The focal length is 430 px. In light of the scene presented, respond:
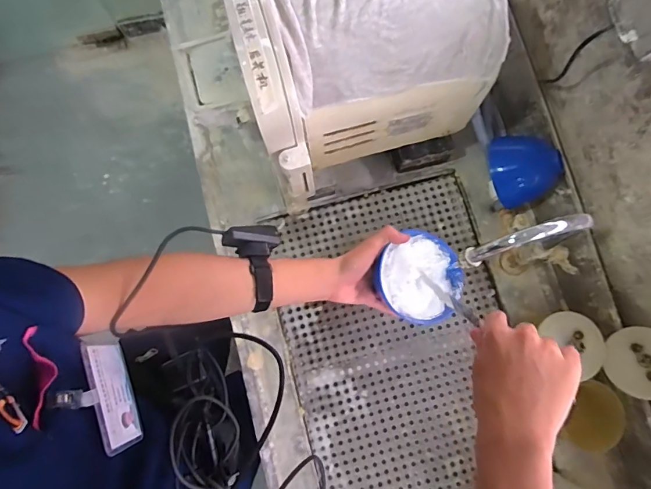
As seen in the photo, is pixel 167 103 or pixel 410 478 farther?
pixel 167 103

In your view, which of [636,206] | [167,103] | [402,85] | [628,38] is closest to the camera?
[628,38]

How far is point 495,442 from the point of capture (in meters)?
0.326

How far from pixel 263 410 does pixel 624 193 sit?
0.680 metres

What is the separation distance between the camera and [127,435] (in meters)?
0.409

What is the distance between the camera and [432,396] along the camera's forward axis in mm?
755

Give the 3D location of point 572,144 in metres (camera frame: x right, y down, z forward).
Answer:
(0.426, -0.172, 0.740)

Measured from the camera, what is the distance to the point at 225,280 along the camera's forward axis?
50.4 cm

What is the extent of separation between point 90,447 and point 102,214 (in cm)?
142.3

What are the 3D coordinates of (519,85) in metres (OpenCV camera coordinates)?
(0.364, -0.297, 0.800)

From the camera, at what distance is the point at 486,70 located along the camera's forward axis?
56.6 cm

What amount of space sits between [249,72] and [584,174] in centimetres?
59.6

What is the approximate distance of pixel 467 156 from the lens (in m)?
0.834

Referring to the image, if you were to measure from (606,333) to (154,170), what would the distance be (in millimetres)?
1504

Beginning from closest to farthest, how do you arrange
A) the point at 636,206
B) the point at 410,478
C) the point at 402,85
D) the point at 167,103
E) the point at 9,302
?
the point at 9,302 → the point at 402,85 → the point at 636,206 → the point at 410,478 → the point at 167,103

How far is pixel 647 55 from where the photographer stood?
0.445 meters

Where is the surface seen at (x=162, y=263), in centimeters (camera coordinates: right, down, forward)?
(-18.0, 2.1, 47.2)

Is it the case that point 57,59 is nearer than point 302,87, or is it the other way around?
point 302,87

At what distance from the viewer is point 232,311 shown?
51.7 cm

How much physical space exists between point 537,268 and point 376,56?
0.505 m

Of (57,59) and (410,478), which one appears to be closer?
(410,478)

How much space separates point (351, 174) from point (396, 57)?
301 mm

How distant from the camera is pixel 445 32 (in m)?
0.520
